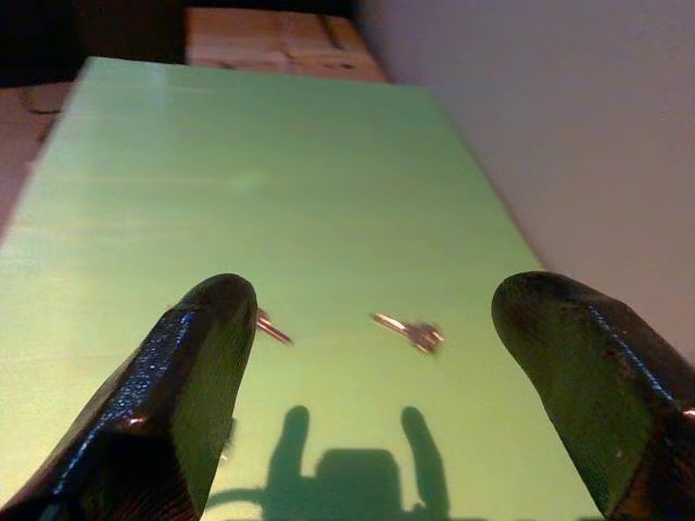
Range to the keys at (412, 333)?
approx. 13.2 in

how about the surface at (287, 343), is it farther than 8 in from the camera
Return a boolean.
true

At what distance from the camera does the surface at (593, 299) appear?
approx. 3.0 in

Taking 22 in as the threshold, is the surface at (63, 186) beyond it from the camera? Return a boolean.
false

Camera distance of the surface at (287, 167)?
approx. 17.8 in

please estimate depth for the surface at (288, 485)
approx. 9.8 in

